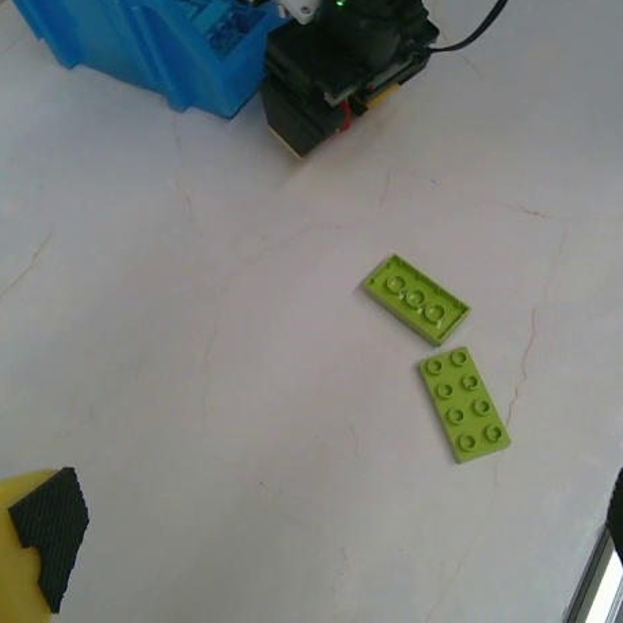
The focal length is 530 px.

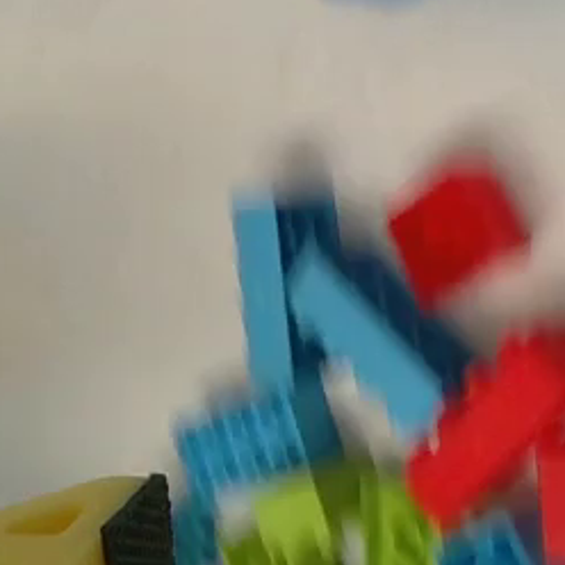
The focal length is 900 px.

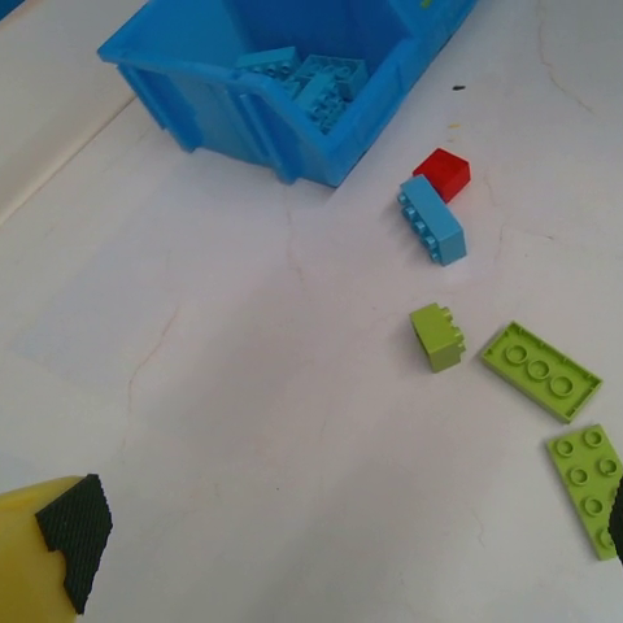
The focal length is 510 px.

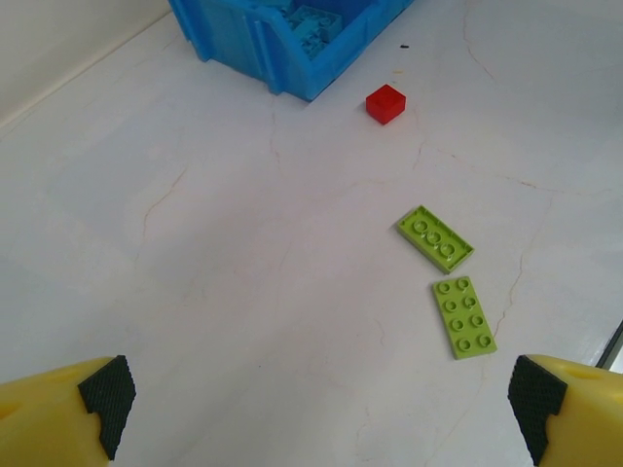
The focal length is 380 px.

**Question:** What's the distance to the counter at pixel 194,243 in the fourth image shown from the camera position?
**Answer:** 389 millimetres

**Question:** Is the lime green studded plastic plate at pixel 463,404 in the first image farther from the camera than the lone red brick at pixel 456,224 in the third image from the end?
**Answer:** yes

